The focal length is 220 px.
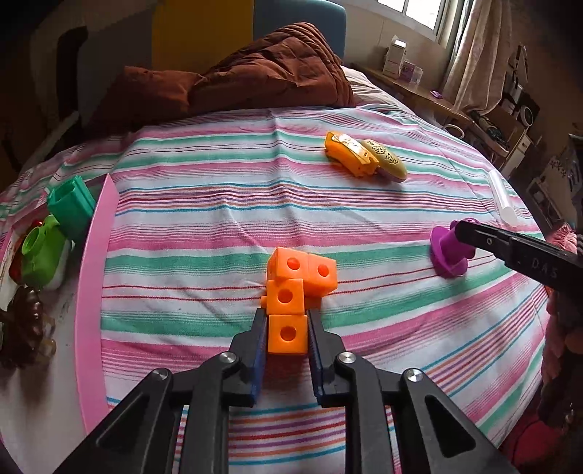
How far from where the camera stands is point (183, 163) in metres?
0.207

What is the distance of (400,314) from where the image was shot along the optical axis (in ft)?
0.469

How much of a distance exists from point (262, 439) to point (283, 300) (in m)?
0.080

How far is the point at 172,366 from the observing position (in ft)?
0.344

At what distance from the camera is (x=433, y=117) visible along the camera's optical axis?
0.723 meters

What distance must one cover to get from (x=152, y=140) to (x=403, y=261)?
31.9 cm

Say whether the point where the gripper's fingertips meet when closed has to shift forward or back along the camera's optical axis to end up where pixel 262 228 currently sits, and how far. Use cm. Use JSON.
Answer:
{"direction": "forward", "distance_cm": 4.0}

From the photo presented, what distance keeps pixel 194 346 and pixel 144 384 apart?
0.187 feet

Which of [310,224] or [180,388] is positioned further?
[310,224]

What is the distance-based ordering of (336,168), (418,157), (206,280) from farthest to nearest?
(418,157), (336,168), (206,280)

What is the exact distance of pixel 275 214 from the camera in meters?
0.180

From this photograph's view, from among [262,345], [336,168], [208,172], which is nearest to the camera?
[262,345]

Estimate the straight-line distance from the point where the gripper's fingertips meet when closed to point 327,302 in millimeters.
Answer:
29

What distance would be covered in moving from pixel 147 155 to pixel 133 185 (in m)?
0.059

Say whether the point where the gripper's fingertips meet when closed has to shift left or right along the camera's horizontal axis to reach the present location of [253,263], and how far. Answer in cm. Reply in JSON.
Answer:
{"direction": "left", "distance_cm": 2.3}

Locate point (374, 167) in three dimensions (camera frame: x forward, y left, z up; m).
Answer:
(0.225, -0.099, 0.098)

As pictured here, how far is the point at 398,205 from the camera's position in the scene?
0.215m

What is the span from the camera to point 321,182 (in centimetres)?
21.3

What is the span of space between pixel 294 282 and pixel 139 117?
1.117ft

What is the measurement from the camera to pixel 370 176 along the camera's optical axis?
9.25 inches

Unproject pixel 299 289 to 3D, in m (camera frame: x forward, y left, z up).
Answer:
(0.119, -0.007, -0.019)

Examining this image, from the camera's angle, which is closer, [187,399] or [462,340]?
[187,399]

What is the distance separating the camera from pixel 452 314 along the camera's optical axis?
0.144 metres

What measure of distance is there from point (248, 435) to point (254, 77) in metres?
0.408

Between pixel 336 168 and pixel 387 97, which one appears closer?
pixel 336 168

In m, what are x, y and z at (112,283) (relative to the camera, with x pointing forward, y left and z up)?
(0.124, 0.125, -0.020)

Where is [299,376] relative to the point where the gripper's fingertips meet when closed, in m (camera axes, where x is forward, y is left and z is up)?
(-0.018, -0.007, -0.034)
